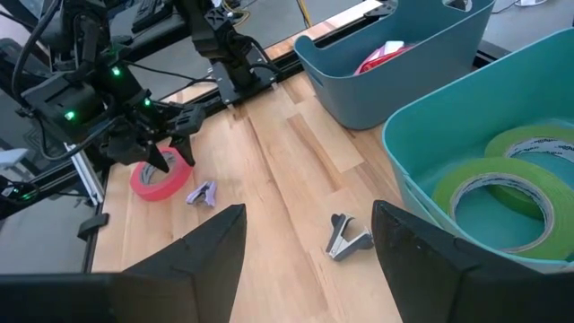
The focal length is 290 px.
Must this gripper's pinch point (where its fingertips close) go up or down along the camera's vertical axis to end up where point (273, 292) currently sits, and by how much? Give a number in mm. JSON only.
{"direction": "down", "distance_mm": 138}

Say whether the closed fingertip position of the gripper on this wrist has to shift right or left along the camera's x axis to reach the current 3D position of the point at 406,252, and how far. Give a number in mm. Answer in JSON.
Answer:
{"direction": "right", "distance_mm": 24}

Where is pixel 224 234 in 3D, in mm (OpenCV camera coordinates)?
(-16, 19, 76)

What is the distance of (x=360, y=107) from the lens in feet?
1.392

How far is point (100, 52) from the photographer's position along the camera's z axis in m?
0.372

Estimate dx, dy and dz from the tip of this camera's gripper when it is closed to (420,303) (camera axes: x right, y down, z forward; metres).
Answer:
(0.025, 0.018, -0.034)

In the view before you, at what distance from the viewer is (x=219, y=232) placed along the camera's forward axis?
77mm

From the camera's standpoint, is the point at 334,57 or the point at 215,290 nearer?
the point at 215,290

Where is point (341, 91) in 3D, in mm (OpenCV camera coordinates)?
(79, -100, 404)

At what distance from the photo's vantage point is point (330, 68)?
1.813 ft

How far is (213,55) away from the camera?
56.7 cm

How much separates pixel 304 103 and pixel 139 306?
1.812 feet

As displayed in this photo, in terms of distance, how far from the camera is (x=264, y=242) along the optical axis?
39.8 cm

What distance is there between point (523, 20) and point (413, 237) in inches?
97.28

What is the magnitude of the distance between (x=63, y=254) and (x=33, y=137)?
1.439m

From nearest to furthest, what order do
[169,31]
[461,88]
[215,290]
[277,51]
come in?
[215,290] → [461,88] → [277,51] → [169,31]

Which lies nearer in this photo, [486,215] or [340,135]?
[486,215]

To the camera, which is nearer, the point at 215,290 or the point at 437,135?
the point at 215,290

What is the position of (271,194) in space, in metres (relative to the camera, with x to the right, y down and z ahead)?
(-0.020, 0.048, 0.449)

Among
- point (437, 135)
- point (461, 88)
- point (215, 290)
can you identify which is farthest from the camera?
point (437, 135)

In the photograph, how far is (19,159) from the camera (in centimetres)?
129.8

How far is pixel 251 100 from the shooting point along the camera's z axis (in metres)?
0.640

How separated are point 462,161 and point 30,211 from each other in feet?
2.827

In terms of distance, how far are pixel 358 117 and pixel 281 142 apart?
5.68 inches

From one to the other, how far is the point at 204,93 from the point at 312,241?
1.567 feet

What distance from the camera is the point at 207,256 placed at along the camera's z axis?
2.54 inches

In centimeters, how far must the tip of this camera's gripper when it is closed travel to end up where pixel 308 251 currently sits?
27.7
